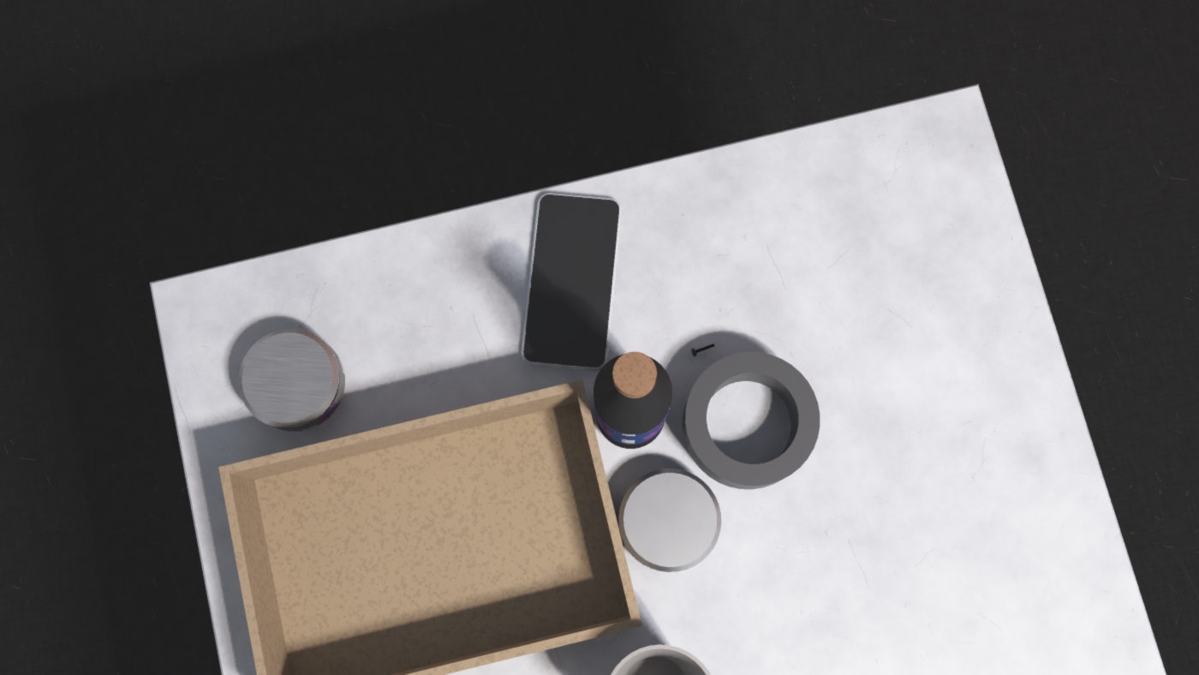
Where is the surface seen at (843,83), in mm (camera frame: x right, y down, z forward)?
(382, -398, 1968)

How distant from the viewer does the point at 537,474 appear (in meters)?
1.074

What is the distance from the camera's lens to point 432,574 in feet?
3.476

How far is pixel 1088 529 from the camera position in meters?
1.062

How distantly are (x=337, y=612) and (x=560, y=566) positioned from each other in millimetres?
191

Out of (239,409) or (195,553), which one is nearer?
(239,409)

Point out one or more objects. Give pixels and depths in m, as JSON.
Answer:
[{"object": "phone", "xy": [571, 282], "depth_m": 1.098}, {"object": "can", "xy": [670, 520], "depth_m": 1.033}]

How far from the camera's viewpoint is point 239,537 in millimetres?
996

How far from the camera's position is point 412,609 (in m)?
1.054

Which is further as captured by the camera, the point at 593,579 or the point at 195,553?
the point at 195,553

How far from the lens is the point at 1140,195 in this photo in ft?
6.328

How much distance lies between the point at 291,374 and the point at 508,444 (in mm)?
192

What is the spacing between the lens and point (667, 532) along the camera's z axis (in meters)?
1.032

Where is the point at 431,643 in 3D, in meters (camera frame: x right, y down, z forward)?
(-0.141, 0.256, 1.049)

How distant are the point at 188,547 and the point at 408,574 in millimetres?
913

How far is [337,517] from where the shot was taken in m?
1.069

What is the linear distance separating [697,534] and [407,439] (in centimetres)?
25.5
